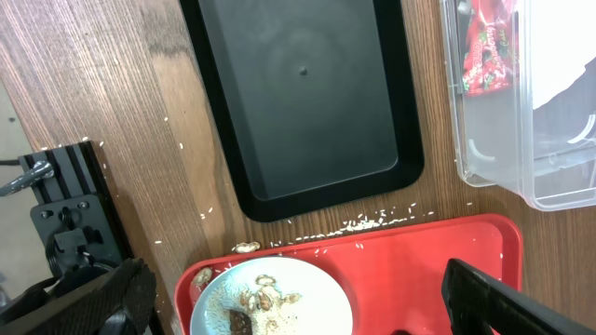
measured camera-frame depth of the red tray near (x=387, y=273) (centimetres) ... 36.5
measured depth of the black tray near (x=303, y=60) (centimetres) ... 30.8
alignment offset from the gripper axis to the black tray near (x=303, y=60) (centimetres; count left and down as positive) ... [-0.4, -3.6]
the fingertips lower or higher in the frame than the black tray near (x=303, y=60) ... lower
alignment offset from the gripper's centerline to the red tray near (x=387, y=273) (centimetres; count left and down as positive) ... [-10.7, 20.3]
